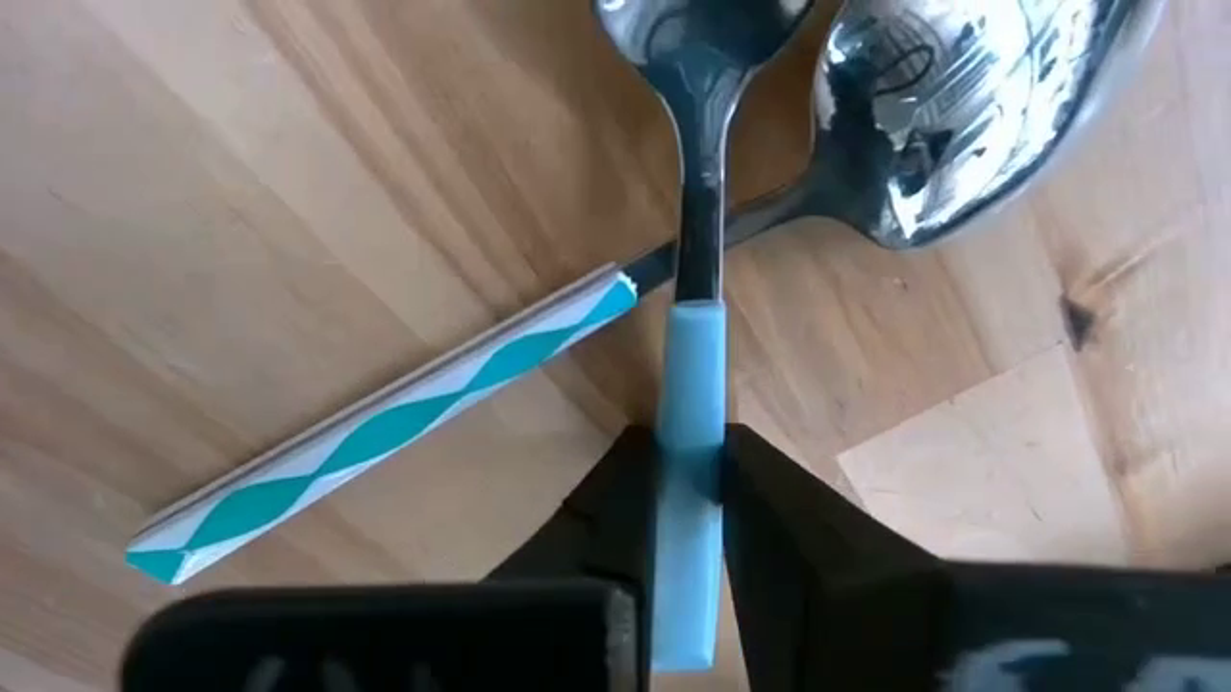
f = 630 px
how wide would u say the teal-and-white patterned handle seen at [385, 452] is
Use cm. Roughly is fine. roughly 1 cm
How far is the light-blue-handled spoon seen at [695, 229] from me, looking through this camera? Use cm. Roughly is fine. roughly 9 cm
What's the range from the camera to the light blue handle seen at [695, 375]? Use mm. roughly 92 mm
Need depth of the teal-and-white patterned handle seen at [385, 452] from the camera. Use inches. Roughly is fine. roughly 4 in
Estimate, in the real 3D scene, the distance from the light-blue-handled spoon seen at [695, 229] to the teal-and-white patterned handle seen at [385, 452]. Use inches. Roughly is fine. roughly 3 in
